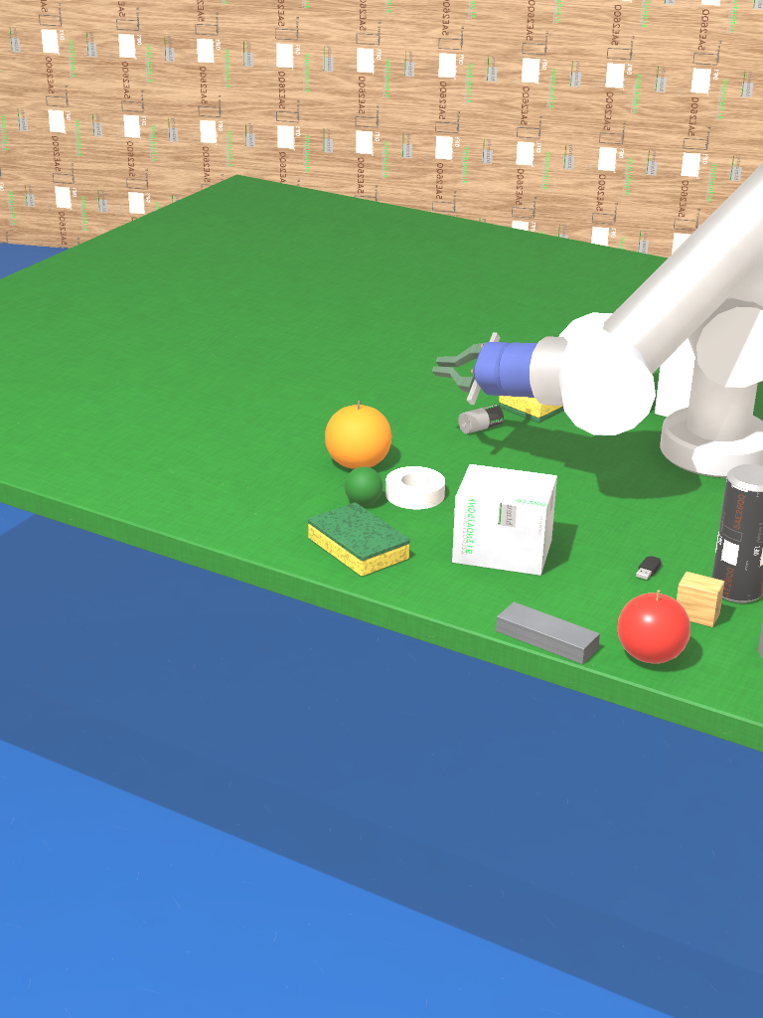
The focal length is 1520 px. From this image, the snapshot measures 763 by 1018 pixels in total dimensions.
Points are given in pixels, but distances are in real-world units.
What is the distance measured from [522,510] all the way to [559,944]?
79.5 centimetres

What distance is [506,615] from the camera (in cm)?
146.8

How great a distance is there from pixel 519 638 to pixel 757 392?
2.241 feet

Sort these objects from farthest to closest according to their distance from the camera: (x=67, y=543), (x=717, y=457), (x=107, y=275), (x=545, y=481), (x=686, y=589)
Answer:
(x=67, y=543)
(x=107, y=275)
(x=717, y=457)
(x=545, y=481)
(x=686, y=589)

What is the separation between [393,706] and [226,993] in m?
0.67

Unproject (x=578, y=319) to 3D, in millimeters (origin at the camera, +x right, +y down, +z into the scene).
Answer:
(216, -207, 1667)

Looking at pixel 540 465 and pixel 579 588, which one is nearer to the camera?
pixel 579 588

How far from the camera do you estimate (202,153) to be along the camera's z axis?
4221 mm

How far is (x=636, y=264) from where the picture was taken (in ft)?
7.83

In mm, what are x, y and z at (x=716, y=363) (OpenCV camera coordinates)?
(376, -163, 1704)

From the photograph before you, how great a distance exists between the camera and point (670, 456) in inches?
70.47

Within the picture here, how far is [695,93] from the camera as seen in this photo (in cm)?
391.3

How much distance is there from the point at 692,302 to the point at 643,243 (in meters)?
2.60

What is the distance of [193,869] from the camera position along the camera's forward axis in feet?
7.13

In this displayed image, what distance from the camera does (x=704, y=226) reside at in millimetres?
1624

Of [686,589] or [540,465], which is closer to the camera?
[686,589]

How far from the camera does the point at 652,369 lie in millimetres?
1626
